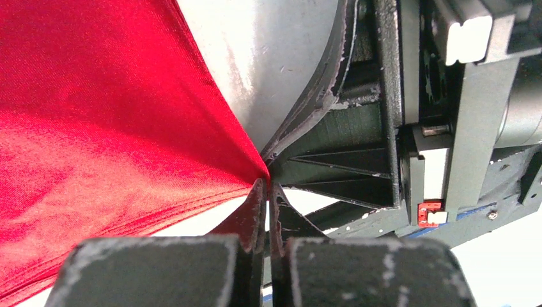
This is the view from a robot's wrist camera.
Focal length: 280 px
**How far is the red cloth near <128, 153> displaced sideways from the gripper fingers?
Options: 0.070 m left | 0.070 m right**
0.070 m left

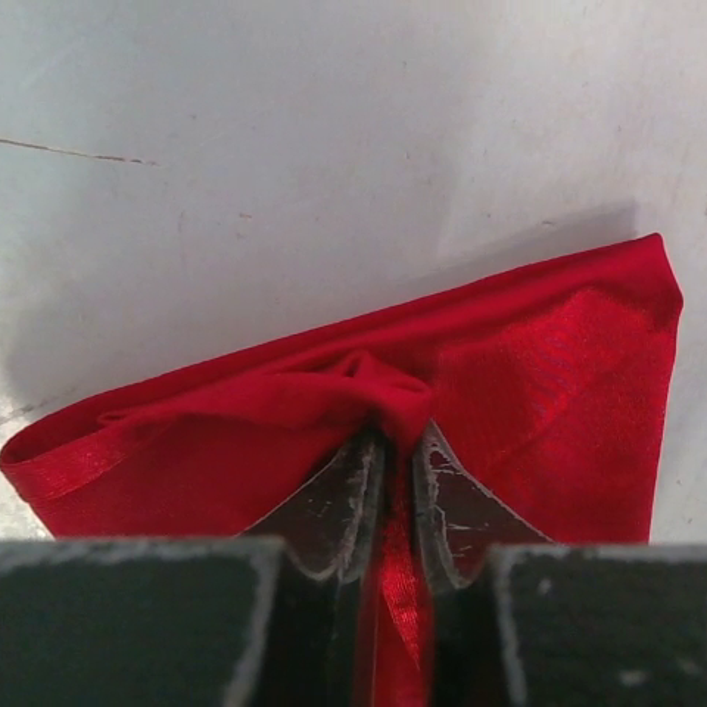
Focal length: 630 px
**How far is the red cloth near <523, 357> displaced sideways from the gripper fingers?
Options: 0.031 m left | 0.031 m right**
0.031 m right

